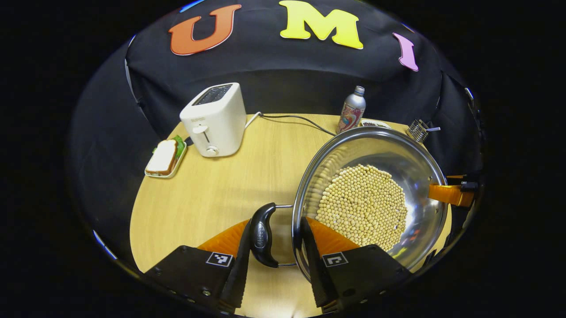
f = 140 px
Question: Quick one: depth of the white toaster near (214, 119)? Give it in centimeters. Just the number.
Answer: 27.6

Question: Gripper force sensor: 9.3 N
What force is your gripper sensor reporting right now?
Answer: My gripper force sensor reads 9.3 N.

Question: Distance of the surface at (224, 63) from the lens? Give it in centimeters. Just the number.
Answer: 40.0

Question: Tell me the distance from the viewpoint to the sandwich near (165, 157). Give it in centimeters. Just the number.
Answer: 32.9

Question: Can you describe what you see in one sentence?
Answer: A gripper is reaching toward a metal pan full of pale round beans or balls on a light wooden table, with a white toaster, a bottle and a sandwich nearby and colorful letters on a black cloth behind.

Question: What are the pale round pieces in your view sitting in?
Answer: They are in the shiny metal pan.

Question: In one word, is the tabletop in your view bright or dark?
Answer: Bright.

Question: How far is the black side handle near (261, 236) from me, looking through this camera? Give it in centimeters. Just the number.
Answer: 11.7

